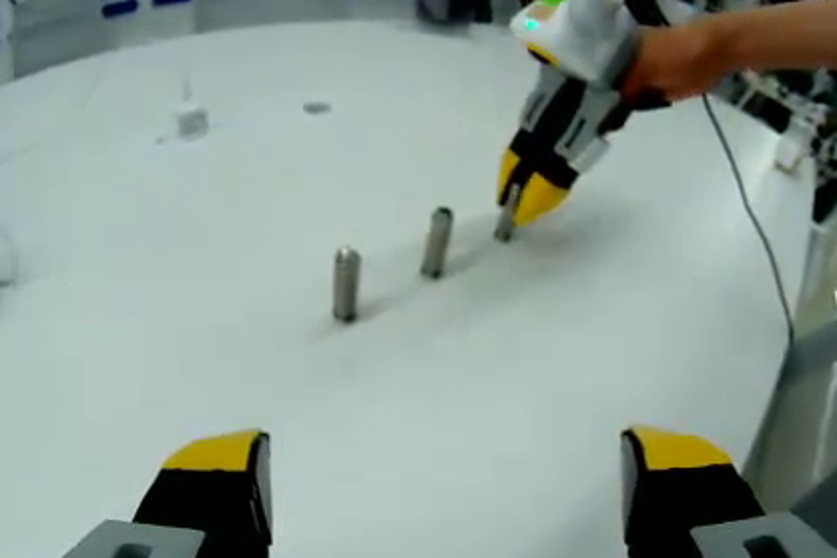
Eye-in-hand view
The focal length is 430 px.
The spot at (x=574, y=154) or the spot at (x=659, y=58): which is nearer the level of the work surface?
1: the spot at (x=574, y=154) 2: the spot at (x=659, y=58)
1
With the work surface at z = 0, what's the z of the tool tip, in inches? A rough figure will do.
4 inches
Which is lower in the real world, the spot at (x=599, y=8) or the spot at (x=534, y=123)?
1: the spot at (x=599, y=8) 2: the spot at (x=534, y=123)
2
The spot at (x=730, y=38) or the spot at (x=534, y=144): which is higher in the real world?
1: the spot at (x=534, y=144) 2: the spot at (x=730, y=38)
2
